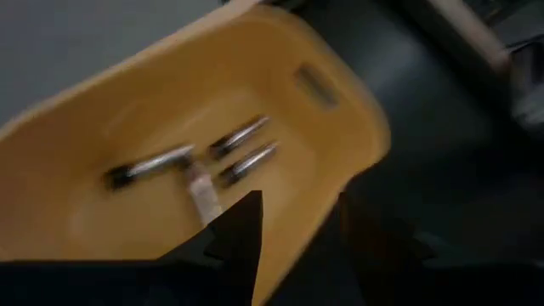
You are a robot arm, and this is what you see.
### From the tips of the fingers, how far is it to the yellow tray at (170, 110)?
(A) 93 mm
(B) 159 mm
(A) 93 mm

